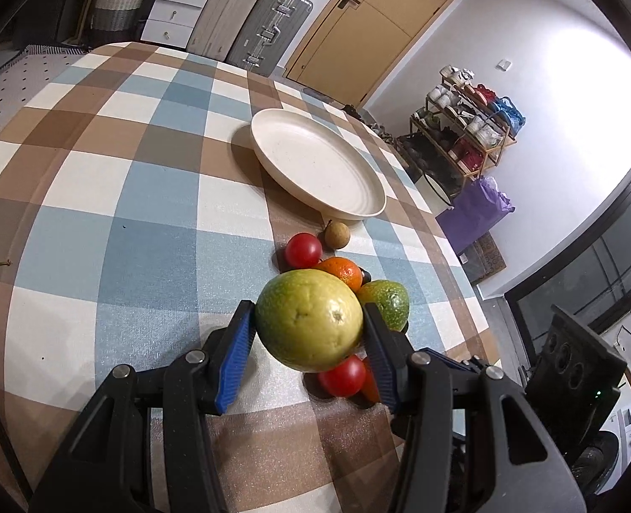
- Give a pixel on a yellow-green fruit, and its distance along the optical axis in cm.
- (x=308, y=319), 10.0 centimetres
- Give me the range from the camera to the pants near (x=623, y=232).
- I'd need a view that shows the pants, and this one doesn't.
